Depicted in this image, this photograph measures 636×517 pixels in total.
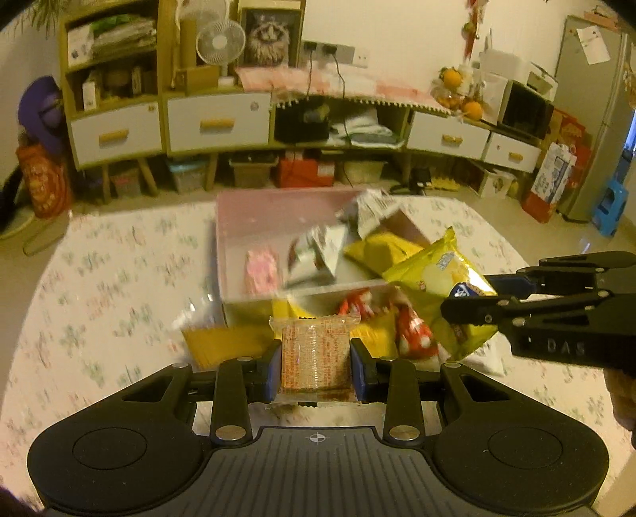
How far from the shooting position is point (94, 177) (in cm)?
88.4

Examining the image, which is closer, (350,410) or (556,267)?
(556,267)

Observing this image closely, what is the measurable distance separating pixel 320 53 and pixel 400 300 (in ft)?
3.929

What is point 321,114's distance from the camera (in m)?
0.949

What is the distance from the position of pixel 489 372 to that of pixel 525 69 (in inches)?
57.67

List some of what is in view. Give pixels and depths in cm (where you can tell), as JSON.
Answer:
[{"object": "pink packet", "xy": [260, 271], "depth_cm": 30.7}, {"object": "pink box", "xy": [274, 215], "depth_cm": 42.5}, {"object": "red-and-white packet", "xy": [413, 330], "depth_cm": 27.3}, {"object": "floral table", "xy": [103, 286], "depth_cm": 29.9}, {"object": "small yellow bag", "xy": [382, 249], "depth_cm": 33.0}, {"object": "clear-wrapped orange biscuit pack", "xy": [315, 354]}]

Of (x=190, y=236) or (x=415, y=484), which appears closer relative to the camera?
(x=415, y=484)

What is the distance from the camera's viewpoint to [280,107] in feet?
3.001

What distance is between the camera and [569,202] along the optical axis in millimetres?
1384

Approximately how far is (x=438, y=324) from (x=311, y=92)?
0.979m

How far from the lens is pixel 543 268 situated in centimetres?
16.8

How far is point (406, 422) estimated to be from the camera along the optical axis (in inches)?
2.44

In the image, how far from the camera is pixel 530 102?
3.387 ft

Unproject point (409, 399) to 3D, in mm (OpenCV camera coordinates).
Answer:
(25, 35, 76)

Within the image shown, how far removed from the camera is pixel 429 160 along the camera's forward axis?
136.6 cm

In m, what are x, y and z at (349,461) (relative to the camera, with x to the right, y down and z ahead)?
(0.006, 0.036, 0.049)

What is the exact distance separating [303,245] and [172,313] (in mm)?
162

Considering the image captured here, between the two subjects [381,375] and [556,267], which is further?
[556,267]
